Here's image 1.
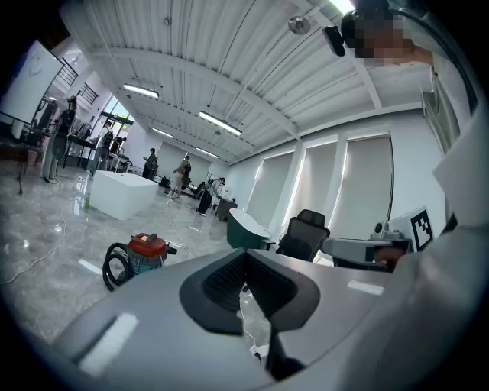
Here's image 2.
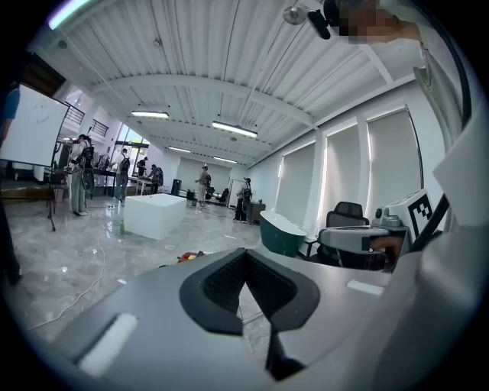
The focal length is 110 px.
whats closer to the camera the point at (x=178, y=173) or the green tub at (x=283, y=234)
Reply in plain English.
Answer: Comparing the point at (x=178, y=173) with the green tub at (x=283, y=234), the nearer to the camera is the green tub at (x=283, y=234).
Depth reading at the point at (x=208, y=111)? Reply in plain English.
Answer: The range from the camera to the point at (x=208, y=111) is 2.59 meters.
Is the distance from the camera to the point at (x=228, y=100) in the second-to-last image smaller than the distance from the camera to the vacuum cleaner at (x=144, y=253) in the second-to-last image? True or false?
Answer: False.
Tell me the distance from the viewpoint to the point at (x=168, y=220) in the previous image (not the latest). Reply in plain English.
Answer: The point at (x=168, y=220) in the previous image (not the latest) has a depth from the camera of 2.18 meters.
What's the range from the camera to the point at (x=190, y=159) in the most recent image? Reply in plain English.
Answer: The camera's distance to the point at (x=190, y=159) in the most recent image comes out to 4.57 meters.
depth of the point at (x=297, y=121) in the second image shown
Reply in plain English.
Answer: From the lens, the point at (x=297, y=121) in the second image shown is about 2.39 meters away.
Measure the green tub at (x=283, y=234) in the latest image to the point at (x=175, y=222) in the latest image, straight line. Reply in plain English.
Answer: The straight-line distance between the green tub at (x=283, y=234) in the latest image and the point at (x=175, y=222) in the latest image is 2.19 meters.
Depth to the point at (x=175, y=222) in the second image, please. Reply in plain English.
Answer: The point at (x=175, y=222) in the second image has a depth from the camera of 2.24 meters.
